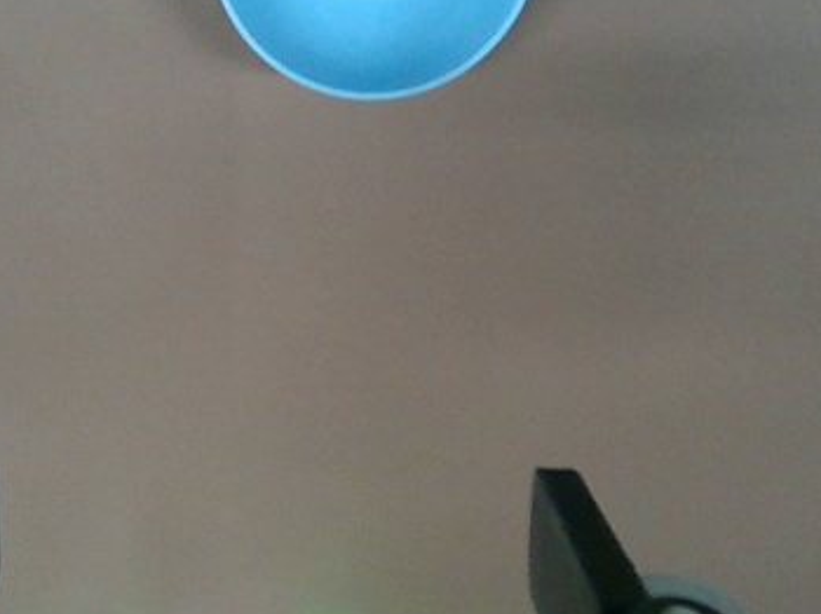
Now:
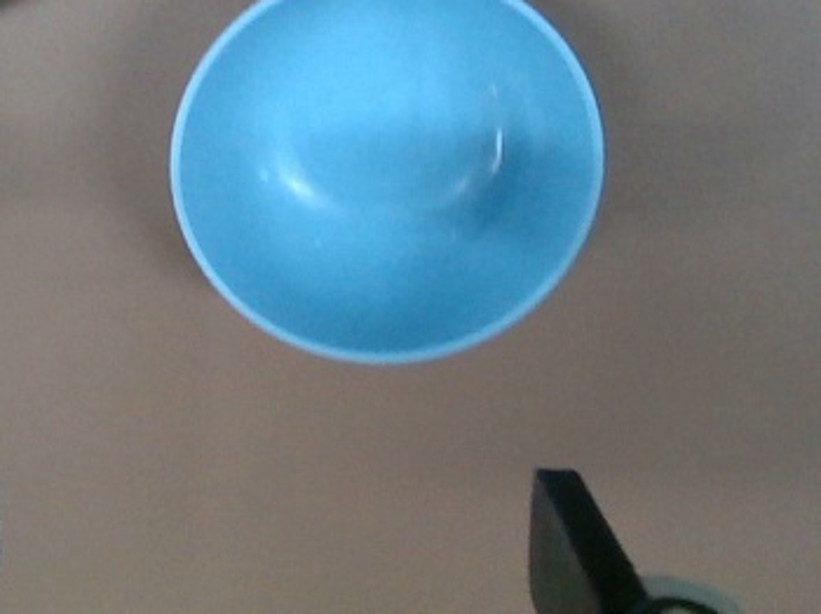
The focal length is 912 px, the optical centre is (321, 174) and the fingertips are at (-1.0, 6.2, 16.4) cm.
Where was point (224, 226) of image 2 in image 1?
out of view
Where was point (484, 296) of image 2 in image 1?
[454, 45]
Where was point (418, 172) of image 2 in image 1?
out of view
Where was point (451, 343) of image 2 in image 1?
[428, 75]
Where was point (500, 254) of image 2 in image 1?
[466, 7]
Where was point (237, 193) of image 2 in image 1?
out of view
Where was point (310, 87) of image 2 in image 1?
out of view
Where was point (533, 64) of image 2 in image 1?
out of view
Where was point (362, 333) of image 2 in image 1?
[361, 78]
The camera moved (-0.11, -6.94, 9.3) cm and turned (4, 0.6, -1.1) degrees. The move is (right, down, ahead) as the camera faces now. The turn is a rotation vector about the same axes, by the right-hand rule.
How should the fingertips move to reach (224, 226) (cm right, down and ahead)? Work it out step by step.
Match in image 1: out of view, so can't triangulate
Depth by eye ≈ 30.7 cm
Right of the camera = (x - centre x) · depth / focal length = (224 - 321) · 30.7 / 912 = -3.3 cm
Down from the camera = (y - centre y) · depth / focal length = (226 - 174) · 30.7 / 912 = 1.8 cm
From the fingertips = (right, down, depth) - fingertips = (-3.3, 1.8, 30.7) - (-1.0, 6.2, 16.4) = (-2.3, -4.4, 14.3) cm
Would the fingertips close on that exact spot? no
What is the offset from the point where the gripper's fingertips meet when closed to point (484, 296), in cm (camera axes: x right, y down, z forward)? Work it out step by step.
Match in image 1: (454, 45)
Lens distortion: small
Corrected for the turn = (454, 45) rotated by (-4, -0.6, 1.1) degrees = (445, 112)
Shift in y = 112 - 296 = -184 px
Pixels from centre = 112 - 174 = -62 px
Depth = (focal length · move down - pixels from centre · move ahead) / shift = (912 · (-6.94) - (-62) · 9.3) / (-184) = (-6329.28 - (-576.6)) / (-184) = -5752.68 / (-184) = 31.3 cm
Right of the camera = (x - centre x) · depth / focal length = (484 - 321) · 31.3 / 912 = 5.6 cm
Down from the camera = (y - centre y) · depth / focal length = (296 - 174) · 31.3 / 912 = 4.2 cm
From the fingertips = (right, down, depth) - fingertips = (5.6, 4.2, 31.3) - (-1.0, 6.2, 16.4) = (6.6, -2.0, 14.9) cm
Would the fingertips close on that exact spot? no
